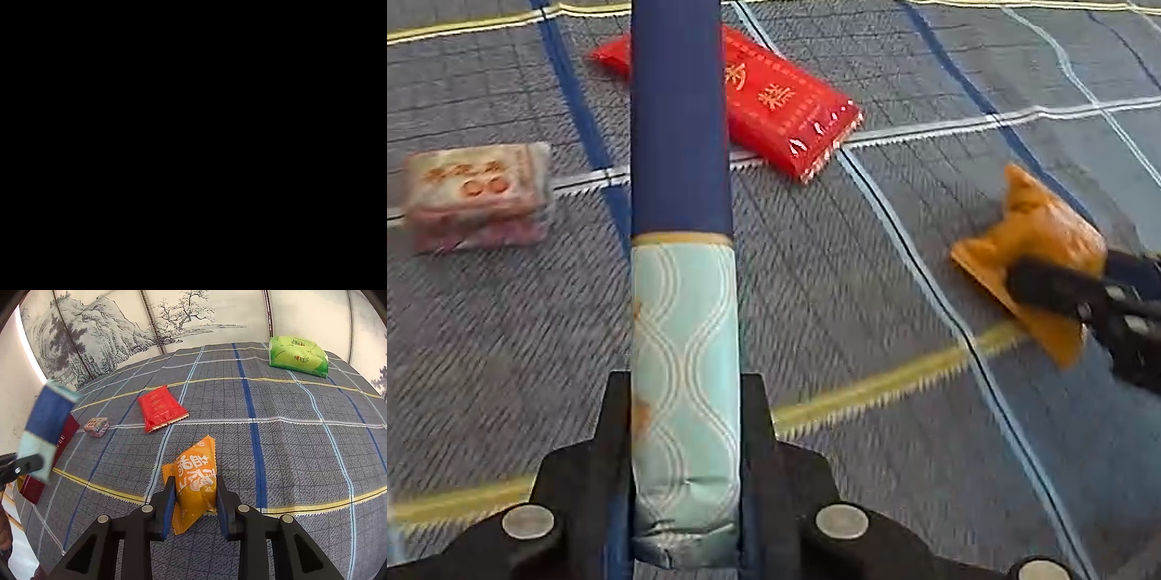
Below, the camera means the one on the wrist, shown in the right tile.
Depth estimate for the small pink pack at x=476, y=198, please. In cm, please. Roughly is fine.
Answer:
21 centimeters.
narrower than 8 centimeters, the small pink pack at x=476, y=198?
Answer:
Yes.
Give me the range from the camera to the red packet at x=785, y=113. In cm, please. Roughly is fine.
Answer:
27 centimeters.
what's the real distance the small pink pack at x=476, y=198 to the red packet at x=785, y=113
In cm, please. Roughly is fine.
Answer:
13 centimeters.
